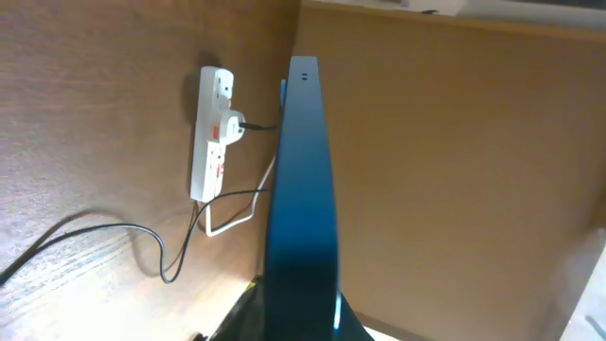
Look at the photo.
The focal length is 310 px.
Taking 66 centimetres as the threshold, is the spot at pixel (82, 322) beyond it from the camera? Write 1 for yes and 0 for no.
0
The spot at pixel (82, 322) is how far from the spot at pixel (580, 85)? Answer in cm. Round it. Digits only.
94
20 centimetres: is the spot at pixel (38, 279) farther than that from the camera? Write 1 for yes and 0 for no.
1
From where this photo was taken, how far away is the spot at pixel (580, 85)? Answer in cm. Round it. Digits only.
64
